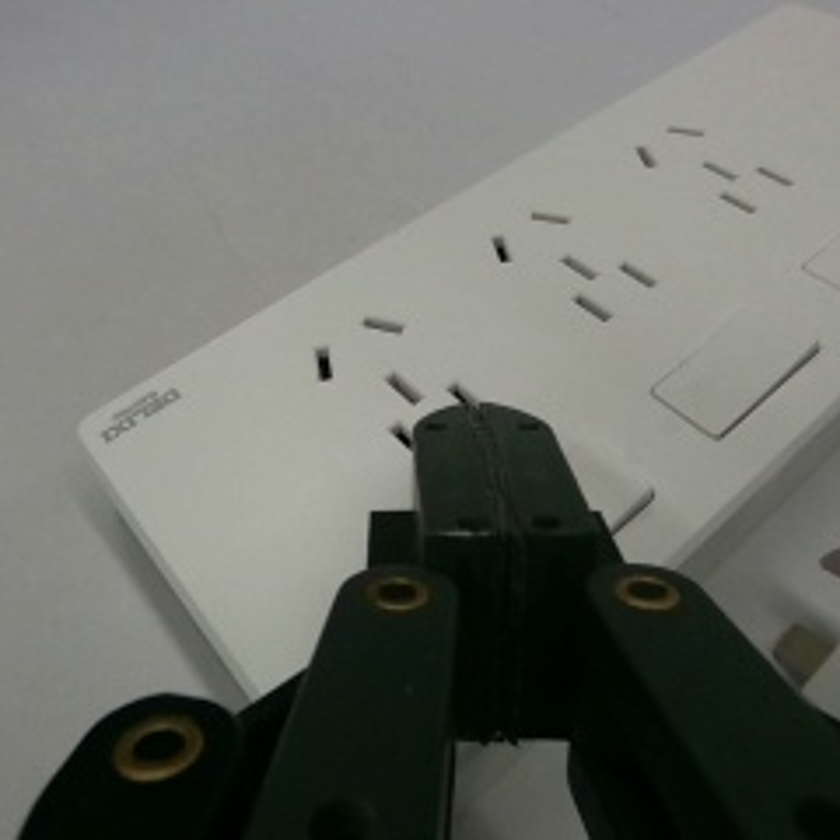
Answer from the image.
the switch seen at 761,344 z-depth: 13 centimeters
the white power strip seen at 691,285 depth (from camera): 14 centimeters
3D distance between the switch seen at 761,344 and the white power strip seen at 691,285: 2 centimeters
